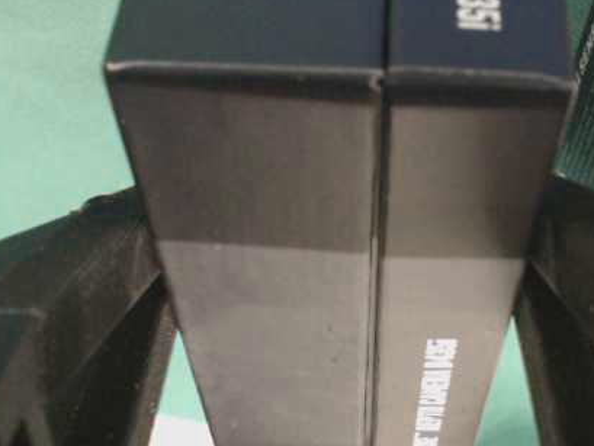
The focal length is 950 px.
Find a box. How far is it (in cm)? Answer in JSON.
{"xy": [246, 58], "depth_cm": 9.4}
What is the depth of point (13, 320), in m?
0.091
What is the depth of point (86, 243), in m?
0.114
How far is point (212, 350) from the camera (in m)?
0.131
